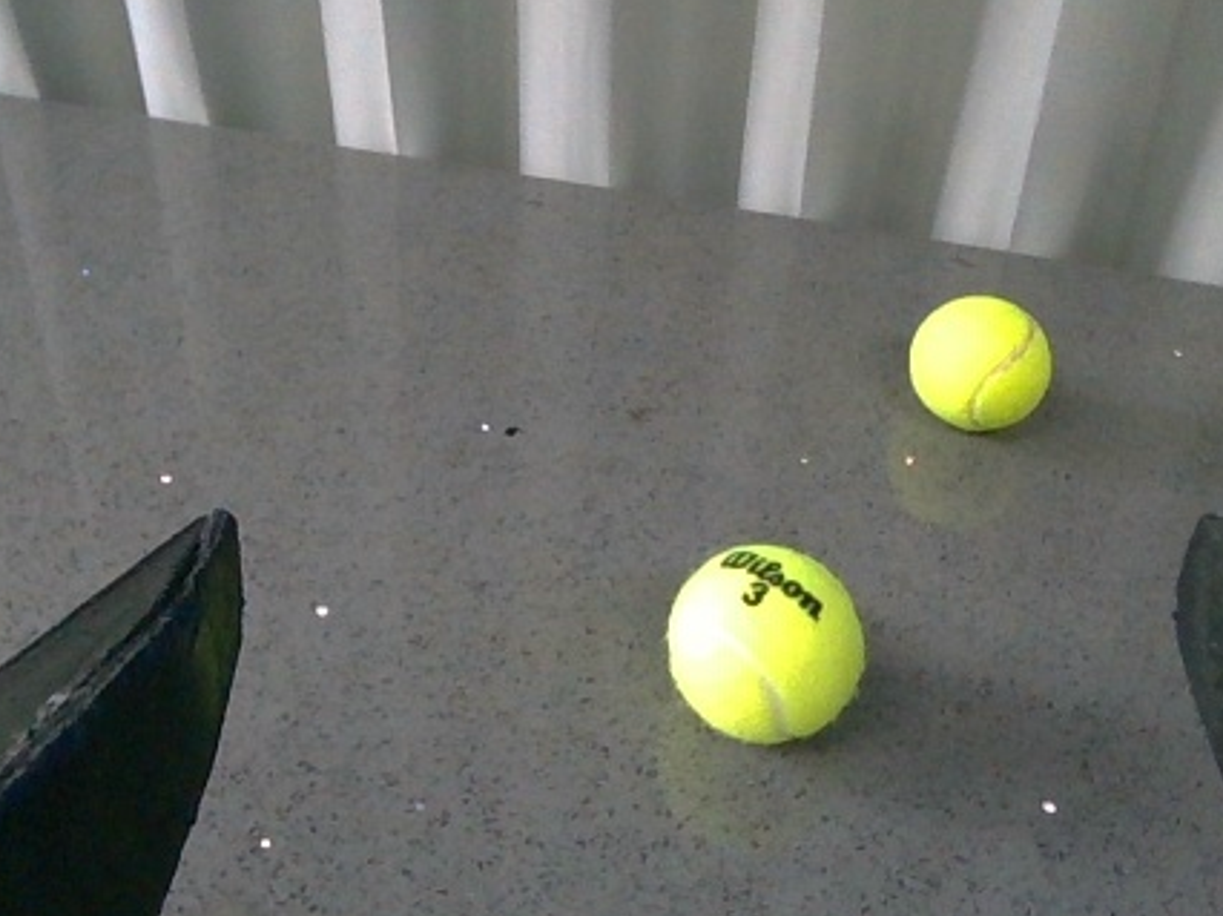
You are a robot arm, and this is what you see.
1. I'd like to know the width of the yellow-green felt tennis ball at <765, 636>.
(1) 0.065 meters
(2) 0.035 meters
1
